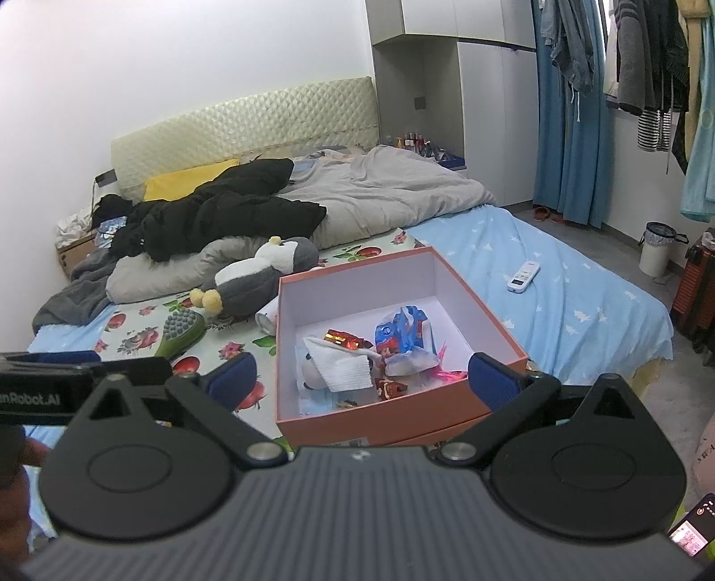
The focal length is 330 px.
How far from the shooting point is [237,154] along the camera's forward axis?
6.365 feet

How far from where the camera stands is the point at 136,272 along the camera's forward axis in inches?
34.58

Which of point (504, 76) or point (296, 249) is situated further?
point (504, 76)

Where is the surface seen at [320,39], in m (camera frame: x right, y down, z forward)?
(-0.284, -1.603, 1.812)

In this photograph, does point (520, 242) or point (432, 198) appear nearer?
point (520, 242)

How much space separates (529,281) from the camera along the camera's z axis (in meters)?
0.683

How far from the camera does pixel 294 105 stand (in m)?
1.912

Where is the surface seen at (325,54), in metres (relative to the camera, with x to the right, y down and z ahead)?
(-0.251, -1.505, 1.870)

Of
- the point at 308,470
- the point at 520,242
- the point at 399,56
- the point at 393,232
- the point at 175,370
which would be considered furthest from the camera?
the point at 399,56

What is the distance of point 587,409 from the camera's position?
6.8cm

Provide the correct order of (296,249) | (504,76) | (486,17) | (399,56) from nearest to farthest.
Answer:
(296,249)
(486,17)
(504,76)
(399,56)

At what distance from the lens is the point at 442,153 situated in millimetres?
2064

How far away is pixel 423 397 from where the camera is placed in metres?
0.348

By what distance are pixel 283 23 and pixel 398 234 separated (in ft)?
5.980

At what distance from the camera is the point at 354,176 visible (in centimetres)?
128.4

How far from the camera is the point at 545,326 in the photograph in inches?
21.80

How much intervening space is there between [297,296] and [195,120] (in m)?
1.790

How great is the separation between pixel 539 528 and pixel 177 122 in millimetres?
2314

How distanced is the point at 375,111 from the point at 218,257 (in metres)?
1.709

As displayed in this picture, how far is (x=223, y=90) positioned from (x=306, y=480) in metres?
2.322

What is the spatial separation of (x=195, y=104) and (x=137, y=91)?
45.0cm

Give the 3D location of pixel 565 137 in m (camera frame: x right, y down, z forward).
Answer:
(1.485, -1.026, 1.940)

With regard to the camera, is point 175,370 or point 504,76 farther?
point 504,76
